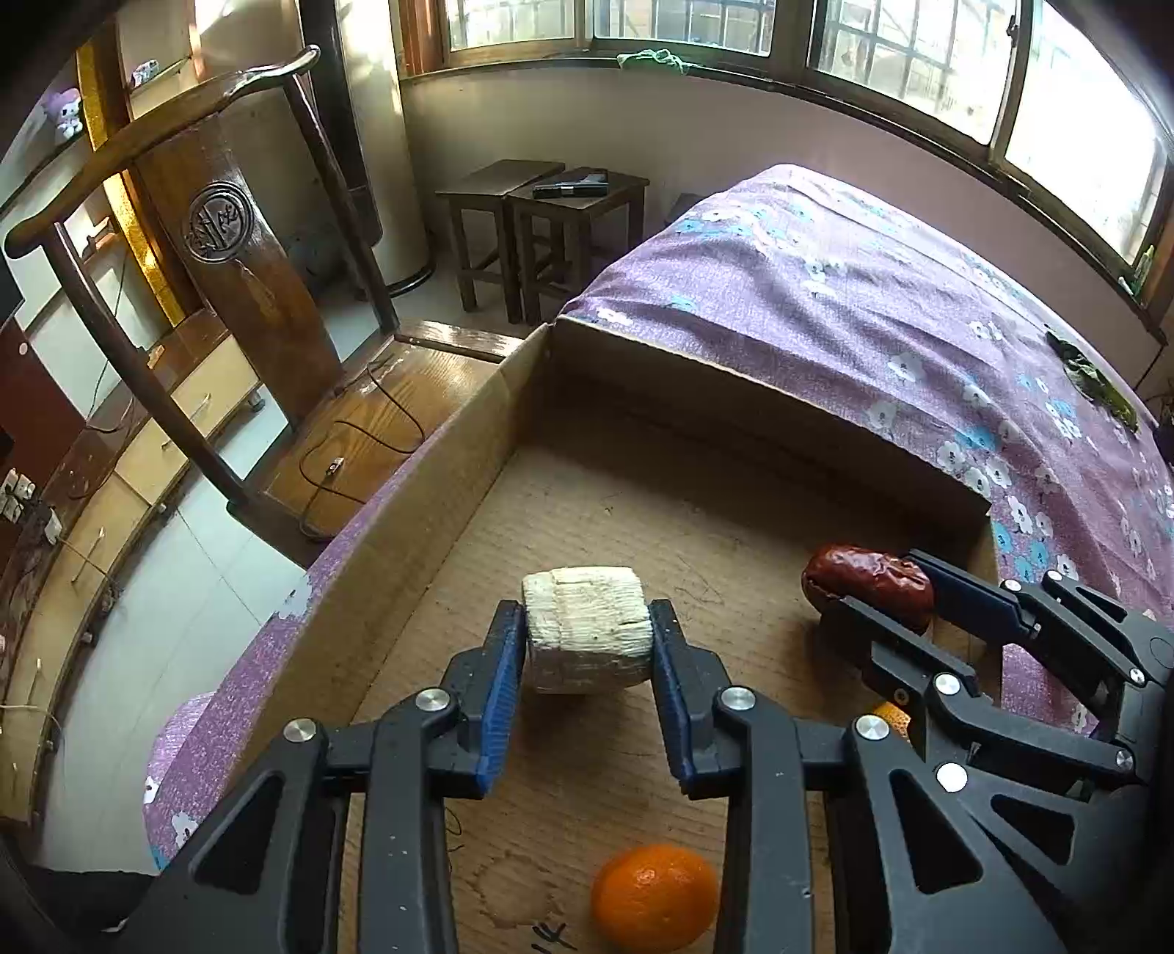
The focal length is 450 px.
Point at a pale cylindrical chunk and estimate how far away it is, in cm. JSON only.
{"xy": [588, 621], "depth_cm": 10.6}
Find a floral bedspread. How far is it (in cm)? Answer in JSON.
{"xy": [792, 279], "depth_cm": 27.1}
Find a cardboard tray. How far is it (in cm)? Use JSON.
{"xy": [605, 448], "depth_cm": 17.8}
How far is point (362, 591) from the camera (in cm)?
11.8
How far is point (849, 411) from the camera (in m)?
0.209
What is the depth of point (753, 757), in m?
0.062
